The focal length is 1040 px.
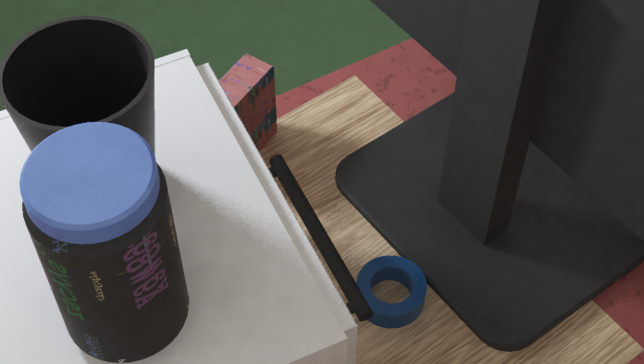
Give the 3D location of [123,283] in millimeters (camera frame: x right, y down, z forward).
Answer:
(-97, 49, 504)

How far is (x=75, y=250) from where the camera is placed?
0.481 metres

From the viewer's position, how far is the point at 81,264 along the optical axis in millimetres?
486

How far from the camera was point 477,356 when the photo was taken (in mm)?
771

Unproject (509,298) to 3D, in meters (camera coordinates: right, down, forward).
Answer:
(0.142, 0.089, 0.789)

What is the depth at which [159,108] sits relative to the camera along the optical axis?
68.5 cm

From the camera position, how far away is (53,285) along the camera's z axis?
52.3 centimetres

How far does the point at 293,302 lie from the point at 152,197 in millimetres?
142

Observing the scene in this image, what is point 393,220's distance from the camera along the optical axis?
0.833m

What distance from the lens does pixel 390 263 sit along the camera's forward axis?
0.797m

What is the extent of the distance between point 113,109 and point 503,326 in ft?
1.099

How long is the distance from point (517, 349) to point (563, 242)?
10.2cm

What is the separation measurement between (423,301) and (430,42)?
19.6 centimetres

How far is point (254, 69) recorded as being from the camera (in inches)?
32.73

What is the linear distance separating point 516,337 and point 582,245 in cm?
10.2

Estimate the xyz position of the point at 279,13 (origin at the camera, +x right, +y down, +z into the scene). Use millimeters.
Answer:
(-88, -352, 2153)

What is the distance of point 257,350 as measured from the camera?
22.73 inches
